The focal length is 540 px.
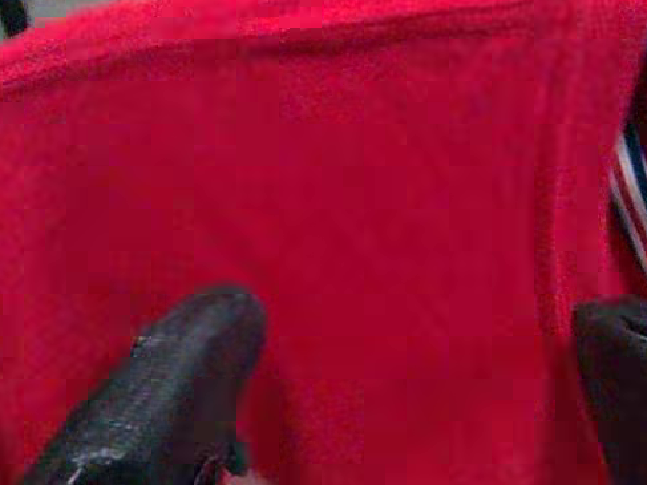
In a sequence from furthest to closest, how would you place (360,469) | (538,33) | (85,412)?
(360,469) > (538,33) > (85,412)

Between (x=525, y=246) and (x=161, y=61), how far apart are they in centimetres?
7.6

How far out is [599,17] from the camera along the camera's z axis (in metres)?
0.09

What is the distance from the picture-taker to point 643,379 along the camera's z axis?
2.80 inches

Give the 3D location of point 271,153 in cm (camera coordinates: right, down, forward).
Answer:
(-1.0, -1.8, 11.1)

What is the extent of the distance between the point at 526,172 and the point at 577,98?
0.01m

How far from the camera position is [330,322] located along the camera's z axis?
0.380 ft

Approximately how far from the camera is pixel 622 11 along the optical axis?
90mm

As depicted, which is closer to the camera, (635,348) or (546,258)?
(635,348)

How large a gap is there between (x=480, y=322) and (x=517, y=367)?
0.01 metres

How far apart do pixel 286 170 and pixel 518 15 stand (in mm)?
52

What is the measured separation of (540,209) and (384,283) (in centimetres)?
3.5

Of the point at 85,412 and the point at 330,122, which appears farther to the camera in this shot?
the point at 330,122

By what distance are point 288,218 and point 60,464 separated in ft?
0.21

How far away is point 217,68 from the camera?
105 mm

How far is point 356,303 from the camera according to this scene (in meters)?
0.12

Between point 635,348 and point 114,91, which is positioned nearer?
point 635,348

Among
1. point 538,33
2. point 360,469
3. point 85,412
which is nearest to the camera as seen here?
point 85,412

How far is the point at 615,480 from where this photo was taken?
0.08m

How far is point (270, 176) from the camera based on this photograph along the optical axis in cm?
11.1

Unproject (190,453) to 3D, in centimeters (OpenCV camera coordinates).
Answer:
(-1.6, 2.6, 6.6)

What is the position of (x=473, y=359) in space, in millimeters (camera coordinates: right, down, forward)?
(32, 25, 111)

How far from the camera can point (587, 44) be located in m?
0.09
